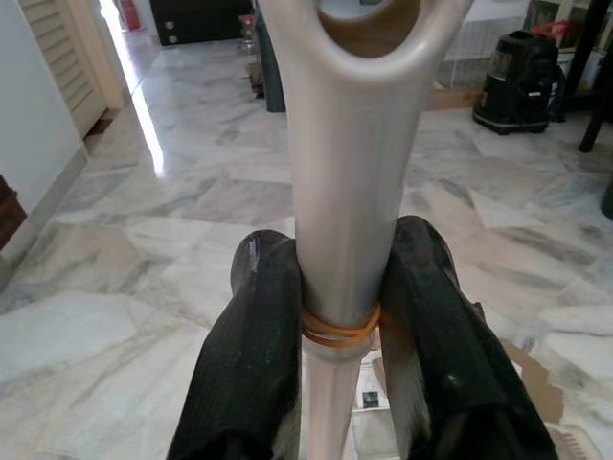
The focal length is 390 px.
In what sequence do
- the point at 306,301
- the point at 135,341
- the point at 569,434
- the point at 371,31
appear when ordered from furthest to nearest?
the point at 135,341, the point at 569,434, the point at 306,301, the point at 371,31

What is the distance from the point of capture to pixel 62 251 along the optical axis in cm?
126.4

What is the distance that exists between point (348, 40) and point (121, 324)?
1117 millimetres

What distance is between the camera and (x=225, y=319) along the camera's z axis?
0.230 ft

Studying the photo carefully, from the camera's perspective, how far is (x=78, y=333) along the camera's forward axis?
99.9cm

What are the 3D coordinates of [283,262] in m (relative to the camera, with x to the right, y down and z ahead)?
(-0.006, 0.007, 0.082)

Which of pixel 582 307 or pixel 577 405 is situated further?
pixel 582 307

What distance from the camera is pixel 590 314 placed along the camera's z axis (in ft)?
3.241

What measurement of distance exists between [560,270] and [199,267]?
105.6 cm

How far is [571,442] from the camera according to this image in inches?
29.70

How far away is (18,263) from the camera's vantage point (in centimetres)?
121.7

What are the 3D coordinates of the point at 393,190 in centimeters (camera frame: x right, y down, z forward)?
(1.5, -0.7, 7.0)

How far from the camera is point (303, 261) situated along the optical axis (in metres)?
0.083

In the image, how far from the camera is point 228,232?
51.53 inches

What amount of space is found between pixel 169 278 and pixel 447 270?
1164mm

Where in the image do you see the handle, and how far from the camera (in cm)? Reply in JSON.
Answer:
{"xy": [349, 193], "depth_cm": 6.7}

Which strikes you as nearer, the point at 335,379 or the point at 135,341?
the point at 335,379
